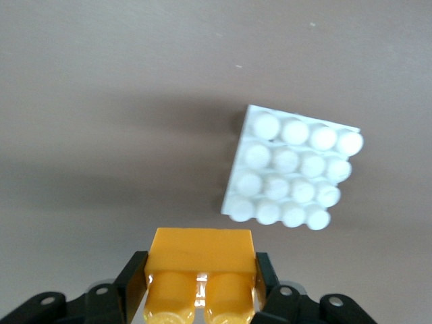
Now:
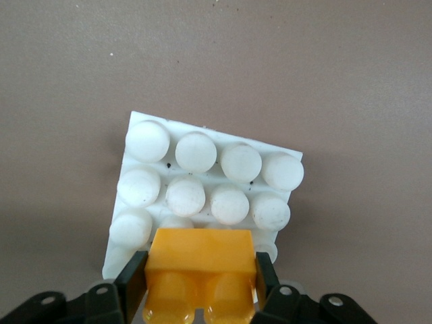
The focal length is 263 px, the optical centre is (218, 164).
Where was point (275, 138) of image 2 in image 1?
[341, 118]
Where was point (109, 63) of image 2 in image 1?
[236, 72]
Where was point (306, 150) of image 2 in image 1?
[363, 126]
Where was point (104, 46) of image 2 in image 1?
[234, 61]
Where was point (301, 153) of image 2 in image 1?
[359, 129]
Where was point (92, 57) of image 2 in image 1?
[226, 69]
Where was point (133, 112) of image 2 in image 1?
[249, 105]
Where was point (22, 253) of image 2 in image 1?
[171, 200]
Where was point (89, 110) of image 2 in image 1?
[221, 105]
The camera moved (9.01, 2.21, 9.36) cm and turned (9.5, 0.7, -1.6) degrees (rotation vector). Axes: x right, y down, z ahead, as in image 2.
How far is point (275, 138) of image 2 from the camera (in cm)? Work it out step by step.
Match in image 1: (341, 118)
Lens distortion: small
Without the rotation = (341, 118) rotated by (-9.5, -0.7, 1.6) degrees = (336, 166)
Shift in x = 336 - 275 = 61 px
Pixels from centre = 336 - 218 = 118 px
Depth = (focal length * move right - pixels from centre * move ahead) / shift = (263 * 9.01 - 118 * 9.36) / 61 = (2369.63 - 1104.48) / 61 = 1265.15 / 61 = 20.7 cm
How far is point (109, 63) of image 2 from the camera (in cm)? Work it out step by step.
Match in image 1: (236, 72)
Lens distortion: small
Without the rotation = (236, 72) rotated by (-9.5, -0.7, 1.6) degrees = (234, 119)
Shift in x = 234 - 109 = 125 px
Pixels from centre = 234 - 218 = 16 px
Depth = (focal length * move right - pixels from centre * move ahead) / shift = (263 * 9.01 - 16 * 9.36) / 125 = (2369.63 - 149.76) / 125 = 2219.87 / 125 = 17.8 cm
